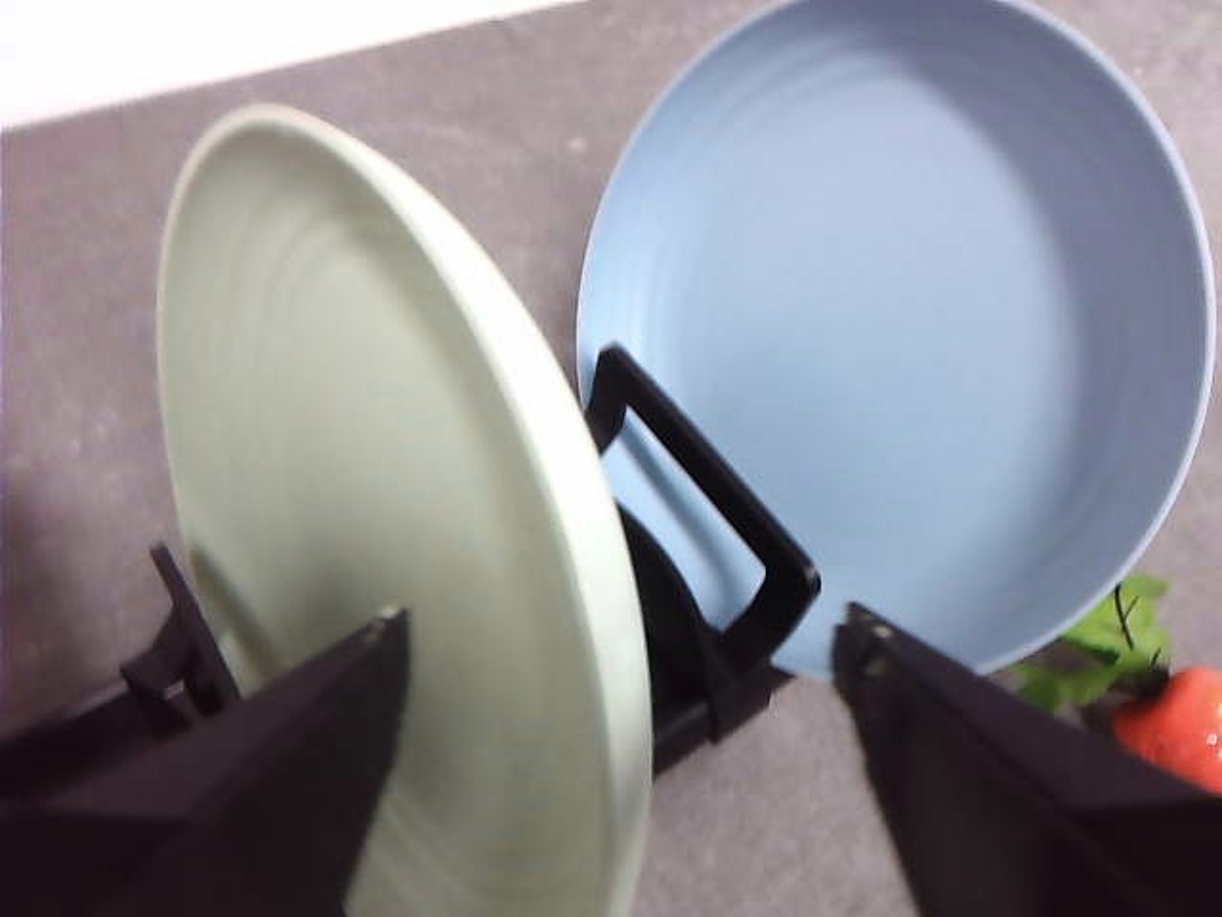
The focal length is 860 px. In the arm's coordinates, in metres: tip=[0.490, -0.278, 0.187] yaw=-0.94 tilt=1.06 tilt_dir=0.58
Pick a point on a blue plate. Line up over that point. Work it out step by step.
Blue plate: pixel (900, 314)
Where the gripper would land: (623, 642)
Offset right in the picture ≈ 0.089 m
Offset up in the picture ≈ 0.142 m
Picture right, in the arm's axes = (cos(yaw), sin(yaw)) = (cos(-0.94), sin(-0.94)) = (0.590, -0.808)
Picture up, in the arm's axes = (-sin(yaw), cos(yaw)) = (0.808, 0.590)
Move = offset right × picture right + offset up × picture up = 0.089 × (0.590, -0.808) + 0.142 × (0.808, 0.590) = (0.167, 0.012) m
New position = tip + move = (0.490, -0.278) + (0.167, 0.012) = (0.657, -0.266) m
Length of the move = √(0.167² + 0.012²) = 0.167 m
Lined up to begin with (within 0.02 m)? 0.167 ≥ 0.02, so no
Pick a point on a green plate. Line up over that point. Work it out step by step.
Green plate: pixel (390, 497)
Where the gripper would land: (623, 642)
Offset right in the picture ≈ -0.054 m
Offset up in the picture ≈ 0.068 m
Picture right, in the arm's axes = (cos(yaw), sin(yaw)) = (cos(-0.94), sin(-0.94)) = (0.590, -0.808)
Picture up, in the arm's axes = (-sin(yaw), cos(yaw)) = (0.808, 0.590)
Move = offset right × picture right + offset up × picture up = -0.054 × (0.590, -0.808) + 0.068 × (0.808, 0.590) = (0.023, 0.084) m
New position = tip + move = (0.490, -0.278) + (0.023, 0.084) = (0.513, -0.194) m
Length of the move = √(0.023² + 0.084²) = 0.087 m
Lined up to begin with (within 0.02 m)? 0.087 ≥ 0.02, so no
